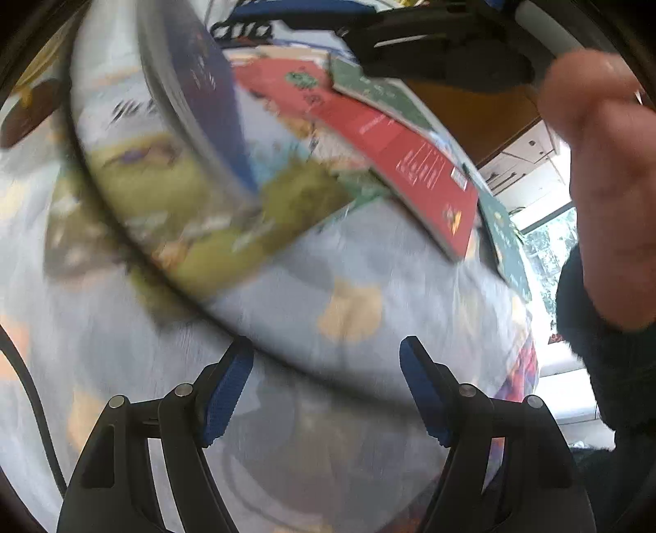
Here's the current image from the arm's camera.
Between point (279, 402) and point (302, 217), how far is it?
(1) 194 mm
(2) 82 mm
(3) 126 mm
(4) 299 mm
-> 3
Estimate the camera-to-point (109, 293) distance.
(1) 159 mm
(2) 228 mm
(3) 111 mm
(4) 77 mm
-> 3
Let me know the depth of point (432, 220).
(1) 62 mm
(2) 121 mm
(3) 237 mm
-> 3
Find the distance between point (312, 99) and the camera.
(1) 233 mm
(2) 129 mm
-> 1
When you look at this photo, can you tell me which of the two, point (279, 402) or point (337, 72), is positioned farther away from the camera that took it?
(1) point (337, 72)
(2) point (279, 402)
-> 1
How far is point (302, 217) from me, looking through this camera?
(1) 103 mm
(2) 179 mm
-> 2
